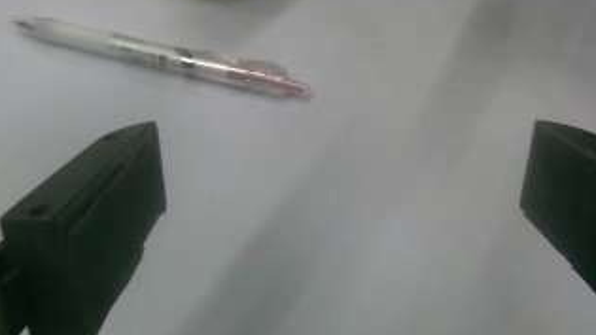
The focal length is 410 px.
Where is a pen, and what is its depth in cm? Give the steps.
Location: (161, 57)
Edges: (14, 20), (309, 88)
Apparent size = sqrt((309 - 14)^2 + (88 - 20)^2) = 303 px
Actual size: about 14.7 cm
Distance = focal length * actual size / apparent size = 410 * 14.7 / 303 = 19.9 cm
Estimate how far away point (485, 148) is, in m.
0.19
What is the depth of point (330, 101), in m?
0.19
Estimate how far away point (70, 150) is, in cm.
17.0
